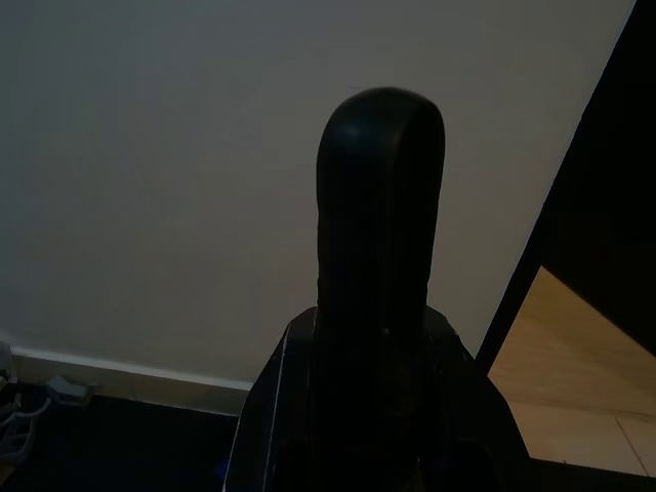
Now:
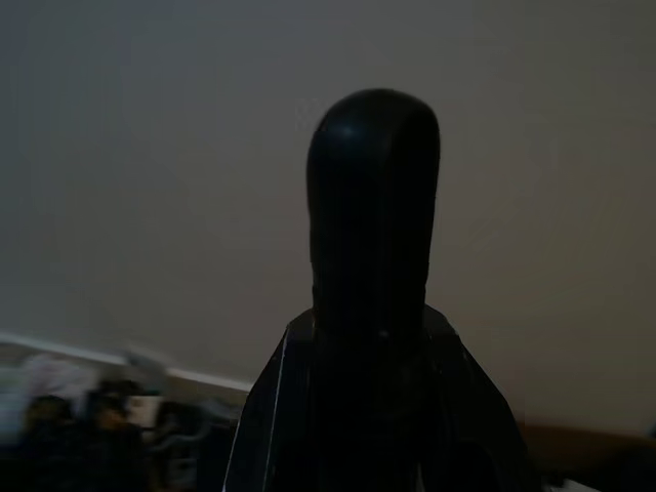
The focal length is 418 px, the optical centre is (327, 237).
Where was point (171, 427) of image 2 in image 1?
[15, 406]
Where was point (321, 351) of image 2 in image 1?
on the gripper
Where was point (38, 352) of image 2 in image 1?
out of view
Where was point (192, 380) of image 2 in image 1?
[36, 358]
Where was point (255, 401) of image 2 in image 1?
on the gripper
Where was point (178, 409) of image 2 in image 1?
[25, 388]
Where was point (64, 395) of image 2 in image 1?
out of view
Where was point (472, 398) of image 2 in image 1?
on the gripper
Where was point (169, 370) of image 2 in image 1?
[15, 349]
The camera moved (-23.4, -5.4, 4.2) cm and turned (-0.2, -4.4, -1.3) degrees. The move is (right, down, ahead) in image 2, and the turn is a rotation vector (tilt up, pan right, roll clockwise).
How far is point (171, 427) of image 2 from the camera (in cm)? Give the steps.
In image 1: (15, 406)
Lens distortion: small
Without the rotation = (15, 406) rotated by (0.2, 4.4, 1.3) degrees = (59, 389)
Shift in x = 59 - 171 = -112 px
Pixels from centre = 59 - 327 = -268 px
Depth = (focal length * move right - pixels from centre * move ahead) / shift = (418 * (-23.4) - (-268) * 4.2) / (-112) = (-9781.2 - (-1125.6)) / (-112) = -8655.6 / (-112) = 77.3 cm
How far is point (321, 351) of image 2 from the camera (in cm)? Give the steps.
In image 1: it moves with the camera, so can't triangulate
Depth by eye: about 7.2 cm
